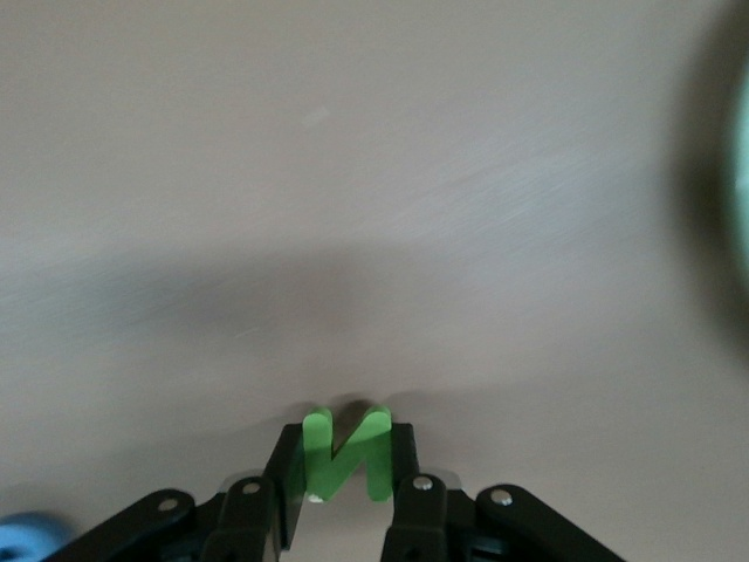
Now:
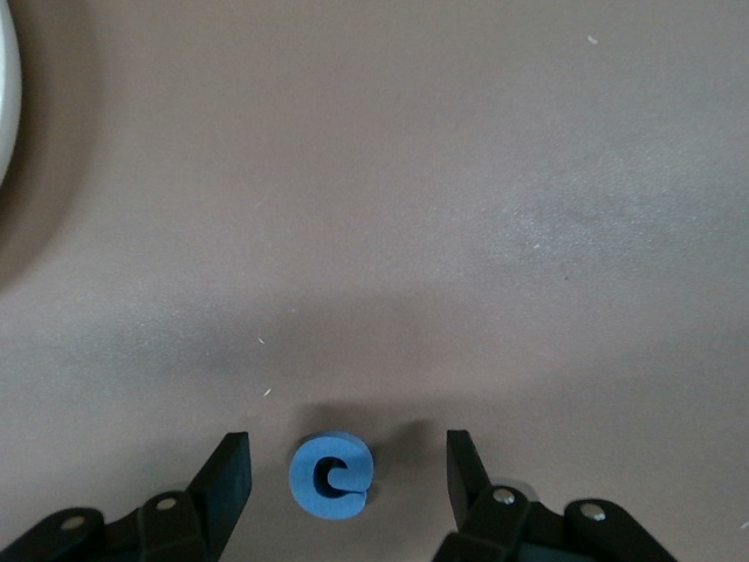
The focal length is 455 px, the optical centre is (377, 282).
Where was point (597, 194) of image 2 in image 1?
[303, 285]
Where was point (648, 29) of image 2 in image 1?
[369, 114]
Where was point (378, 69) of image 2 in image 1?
[77, 128]
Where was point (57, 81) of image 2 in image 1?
out of view
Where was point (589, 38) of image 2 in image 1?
[307, 116]
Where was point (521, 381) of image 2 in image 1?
[216, 470]
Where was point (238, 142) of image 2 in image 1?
out of view
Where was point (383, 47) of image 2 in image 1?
[83, 103]
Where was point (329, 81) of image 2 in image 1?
[20, 135]
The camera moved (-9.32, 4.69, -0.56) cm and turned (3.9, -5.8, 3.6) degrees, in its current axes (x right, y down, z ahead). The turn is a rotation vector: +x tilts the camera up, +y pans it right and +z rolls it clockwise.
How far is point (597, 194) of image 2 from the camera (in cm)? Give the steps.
Same point in image 1: (303, 285)
Lens distortion: small
Corrected for the turn = (303, 285) rotated by (-3.9, 5.8, -3.6) degrees = (351, 319)
Shift in x = 351 − 597 = -246 px
Pixels from centre = 351 − 377 = -26 px
Depth = (focal length × move right − pixels from centre × move ahead) / shift = (455 × (-9.32) − (-26) × (-0.56)) / (-246) = (-4240.6 − 14.56) / (-246) = -4255.16 / (-246) = 17.3 cm
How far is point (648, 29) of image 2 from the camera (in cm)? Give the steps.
Same point in image 1: (369, 114)
Lens distortion: small
Corrected for the turn = (369, 114) rotated by (-3.9, 5.8, -3.6) degrees = (405, 147)
Shift in x = 405 − 648 = -243 px
Pixels from centre = 405 − 377 = 28 px
Depth = (focal length × move right − pixels from centre × move ahead) / shift = (455 × (-9.32) − 28 × (-0.56)) / (-243) = (-4240.6 − (-15.68)) / (-243) = -4224.92 / (-243) = 17.4 cm
